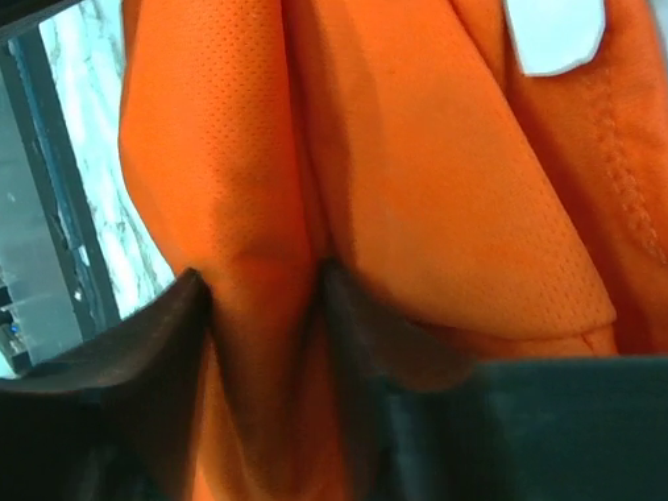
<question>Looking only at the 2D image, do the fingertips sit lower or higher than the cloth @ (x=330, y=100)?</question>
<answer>Lower</answer>
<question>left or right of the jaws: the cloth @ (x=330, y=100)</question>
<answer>Right</answer>
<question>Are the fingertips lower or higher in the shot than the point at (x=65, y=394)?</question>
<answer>Higher</answer>
